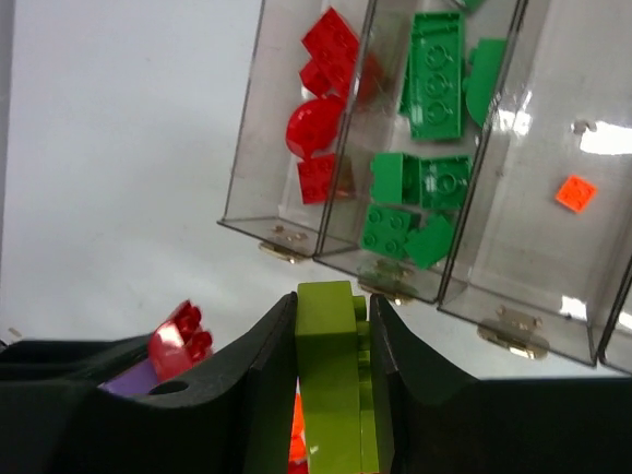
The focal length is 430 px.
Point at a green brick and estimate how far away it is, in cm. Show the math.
Pixel: (438, 36)
Endpoints: (437, 12), (437, 139)
Span in the image = 139 - 12 = 127 px
Physical span ≈ 7.9 cm
Distance from the camera = focal length × physical span / span in the image = 430 × 7.9 / 127 = 26.7 cm
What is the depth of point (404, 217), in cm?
27.8
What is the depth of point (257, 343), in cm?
9.8
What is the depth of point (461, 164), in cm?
25.8
